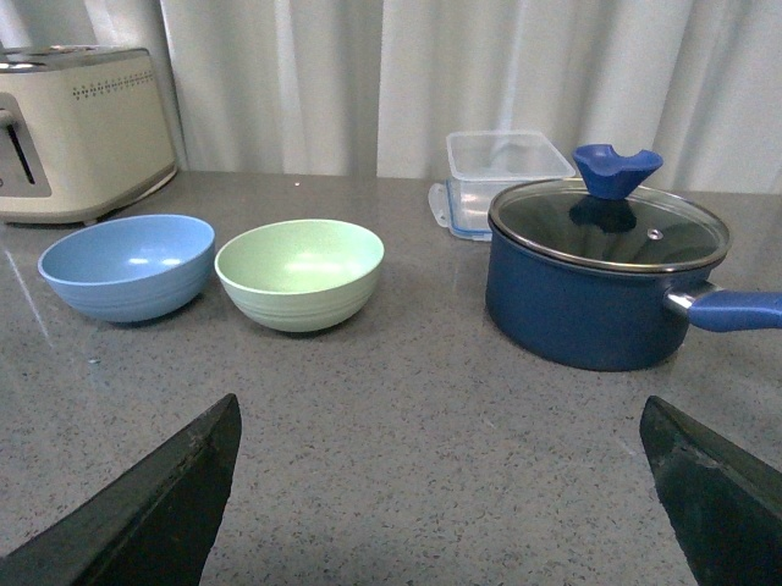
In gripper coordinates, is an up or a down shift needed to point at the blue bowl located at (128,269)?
To aim directly at the blue bowl located at (128,269), the end effector must shift, in its own frame, down.
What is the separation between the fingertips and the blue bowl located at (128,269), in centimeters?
It's 44 cm.
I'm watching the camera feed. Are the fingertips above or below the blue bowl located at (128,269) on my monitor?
In the photo, the fingertips are below the blue bowl located at (128,269).
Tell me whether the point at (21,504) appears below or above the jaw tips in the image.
In the image, the point at (21,504) is below the jaw tips.
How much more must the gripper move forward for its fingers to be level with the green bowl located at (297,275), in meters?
Close to 0.32 m.
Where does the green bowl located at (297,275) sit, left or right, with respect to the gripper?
Left.
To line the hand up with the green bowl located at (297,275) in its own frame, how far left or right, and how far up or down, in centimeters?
The gripper should go 9 cm to the left and 13 cm down.
